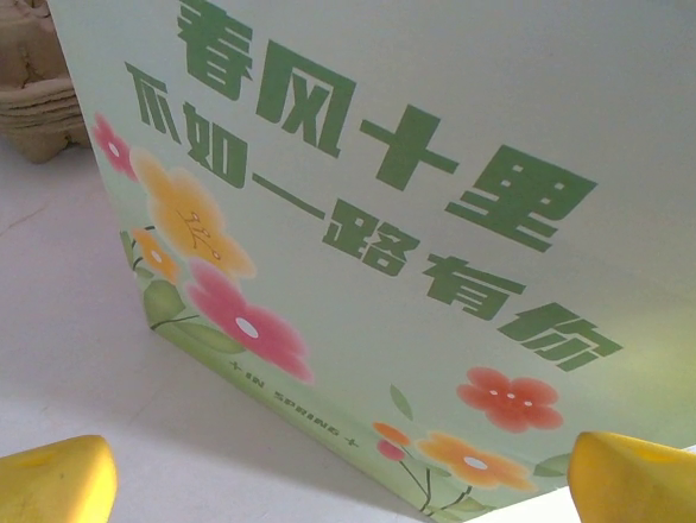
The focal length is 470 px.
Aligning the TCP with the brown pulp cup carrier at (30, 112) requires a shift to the left.
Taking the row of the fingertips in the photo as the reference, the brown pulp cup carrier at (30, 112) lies above it.
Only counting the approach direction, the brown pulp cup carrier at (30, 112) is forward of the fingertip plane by 24.2 centimeters.
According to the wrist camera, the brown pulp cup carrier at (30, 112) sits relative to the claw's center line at 4.3 centimeters up.
